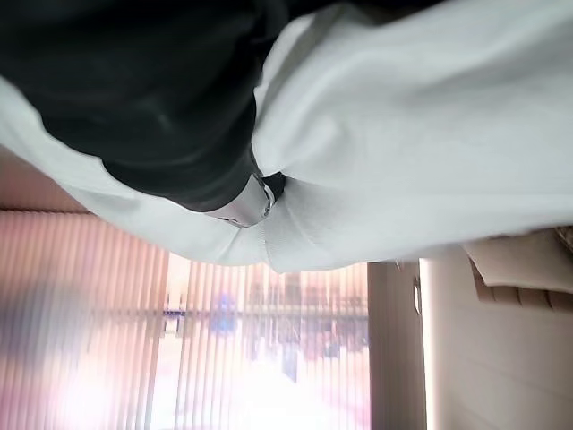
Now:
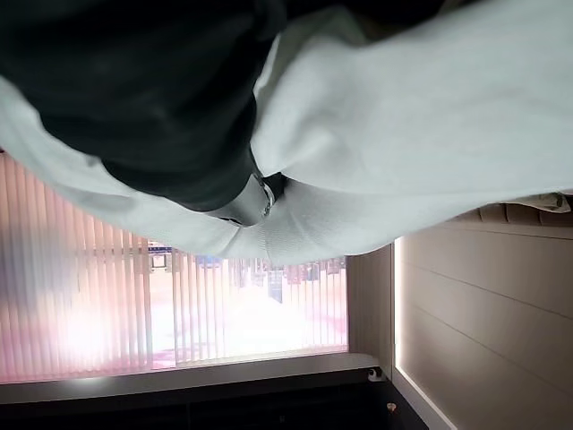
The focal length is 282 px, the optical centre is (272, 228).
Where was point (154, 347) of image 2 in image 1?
[152, 425]
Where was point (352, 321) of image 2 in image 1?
[377, 411]
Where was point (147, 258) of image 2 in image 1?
[160, 321]
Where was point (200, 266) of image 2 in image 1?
[213, 333]
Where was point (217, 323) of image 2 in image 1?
[224, 402]
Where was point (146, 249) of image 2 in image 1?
[161, 312]
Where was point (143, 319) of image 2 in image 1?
[147, 390]
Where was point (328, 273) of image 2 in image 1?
[348, 351]
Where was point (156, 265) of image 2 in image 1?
[168, 329]
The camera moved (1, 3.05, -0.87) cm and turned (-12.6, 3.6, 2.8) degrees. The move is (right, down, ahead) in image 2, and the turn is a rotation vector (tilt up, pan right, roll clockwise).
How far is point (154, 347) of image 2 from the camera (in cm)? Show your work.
Match in image 1: (152, 425)
Lens distortion: small
Without the rotation = (152, 425) rotated by (12.6, -3.6, -2.8) degrees = (154, 353)
Parallax in y = 353 - 347 = 6 px, too small to triangulate
Estimated depth: about 185.8 cm
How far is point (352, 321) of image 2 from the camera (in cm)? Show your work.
Match in image 1: (377, 411)
Lens distortion: small
Without the rotation = (377, 411) rotated by (12.6, -3.6, -2.8) degrees = (354, 326)
Parallax in y = 326 - 321 = 5 px, too small to triangulate
Estimated depth: about 195.5 cm
